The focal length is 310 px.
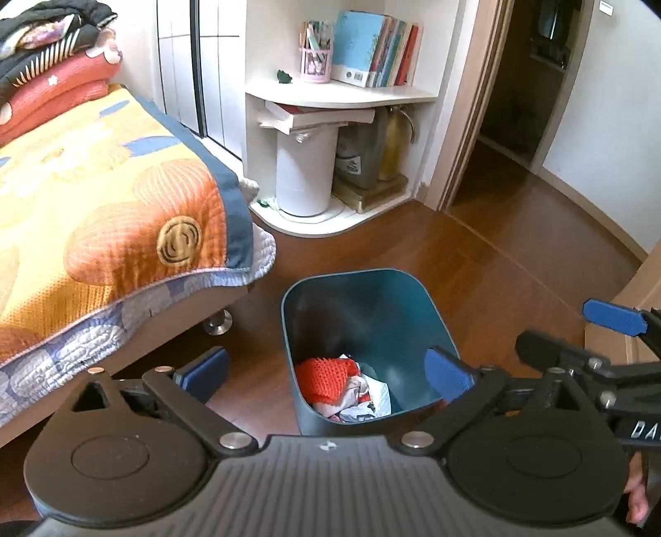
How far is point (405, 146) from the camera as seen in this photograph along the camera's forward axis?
985mm

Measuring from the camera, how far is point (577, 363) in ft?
0.38

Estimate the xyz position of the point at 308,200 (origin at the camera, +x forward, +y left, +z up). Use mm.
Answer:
(928, 59, 235)

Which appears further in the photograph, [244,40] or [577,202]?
[577,202]

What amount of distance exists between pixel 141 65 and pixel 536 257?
199.5 centimetres

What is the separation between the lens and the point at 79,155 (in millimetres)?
471

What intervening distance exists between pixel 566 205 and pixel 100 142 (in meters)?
2.09

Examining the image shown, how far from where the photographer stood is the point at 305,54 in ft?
2.31

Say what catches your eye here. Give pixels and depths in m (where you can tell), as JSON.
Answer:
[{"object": "white cylinder", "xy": [304, 169], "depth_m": 0.850}, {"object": "white corner shelf", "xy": [343, 95], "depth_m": 0.702}, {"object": "doorway", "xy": [525, 95], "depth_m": 1.411}, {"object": "teal trash bin", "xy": [413, 285]}, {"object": "orange flowered quilt", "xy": [103, 198], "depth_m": 0.361}]

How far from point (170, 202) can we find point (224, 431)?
15.42 inches

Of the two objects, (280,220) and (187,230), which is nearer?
(187,230)

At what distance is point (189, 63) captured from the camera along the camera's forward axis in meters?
0.92

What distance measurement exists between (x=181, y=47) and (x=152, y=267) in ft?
3.66

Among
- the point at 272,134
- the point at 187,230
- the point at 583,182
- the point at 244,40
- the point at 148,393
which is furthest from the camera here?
the point at 583,182

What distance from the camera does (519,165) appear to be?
161.9cm

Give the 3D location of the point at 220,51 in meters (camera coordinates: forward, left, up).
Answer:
(0.808, 0.369, 0.774)

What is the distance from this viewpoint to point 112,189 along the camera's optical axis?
37.8 cm

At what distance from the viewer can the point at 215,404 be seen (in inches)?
22.47
